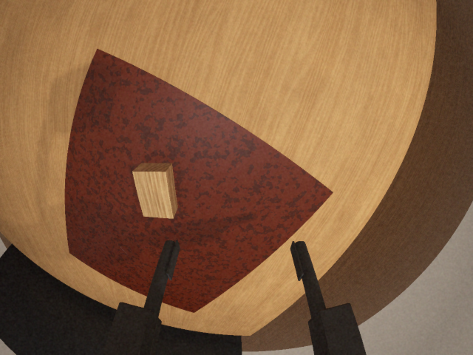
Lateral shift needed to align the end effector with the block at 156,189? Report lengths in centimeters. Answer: 6.3cm left
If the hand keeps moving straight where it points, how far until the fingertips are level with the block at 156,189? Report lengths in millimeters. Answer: about 28mm
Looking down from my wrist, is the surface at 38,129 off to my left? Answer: yes
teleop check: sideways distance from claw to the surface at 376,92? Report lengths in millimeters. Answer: 128mm right
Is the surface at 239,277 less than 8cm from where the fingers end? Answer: no
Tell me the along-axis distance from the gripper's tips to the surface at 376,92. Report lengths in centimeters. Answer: about 5.6cm
